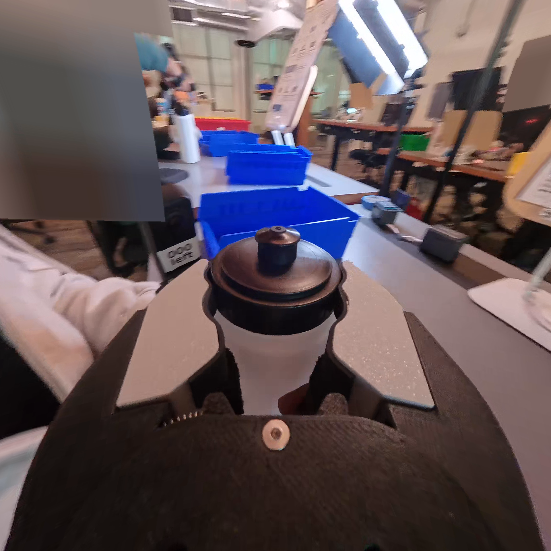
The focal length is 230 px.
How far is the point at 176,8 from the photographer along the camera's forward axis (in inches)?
192.02

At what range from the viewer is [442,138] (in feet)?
5.595

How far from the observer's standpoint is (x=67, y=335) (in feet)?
0.652

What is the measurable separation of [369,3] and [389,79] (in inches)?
10.00

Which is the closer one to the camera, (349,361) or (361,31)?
(349,361)

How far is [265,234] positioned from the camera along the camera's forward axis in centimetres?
10.9

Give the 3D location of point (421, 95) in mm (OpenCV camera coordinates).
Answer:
(2673, -3293, 4227)

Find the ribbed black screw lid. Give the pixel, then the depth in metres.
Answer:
(275, 286), 0.098 metres

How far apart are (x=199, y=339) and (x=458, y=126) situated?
2221 mm

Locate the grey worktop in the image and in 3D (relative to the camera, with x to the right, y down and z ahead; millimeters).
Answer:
(417, 286), at (277, 21, 450)

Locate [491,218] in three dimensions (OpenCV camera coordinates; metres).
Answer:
(1.887, -0.495, 2.017)

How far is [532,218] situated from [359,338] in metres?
0.477

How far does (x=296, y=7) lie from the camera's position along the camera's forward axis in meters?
4.628

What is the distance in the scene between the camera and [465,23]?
3682 mm

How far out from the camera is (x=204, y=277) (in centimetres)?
10.7

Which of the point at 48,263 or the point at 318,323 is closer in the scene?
the point at 318,323

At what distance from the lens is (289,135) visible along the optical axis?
39.87 inches

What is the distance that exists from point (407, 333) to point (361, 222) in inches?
26.31

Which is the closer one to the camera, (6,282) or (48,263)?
(6,282)
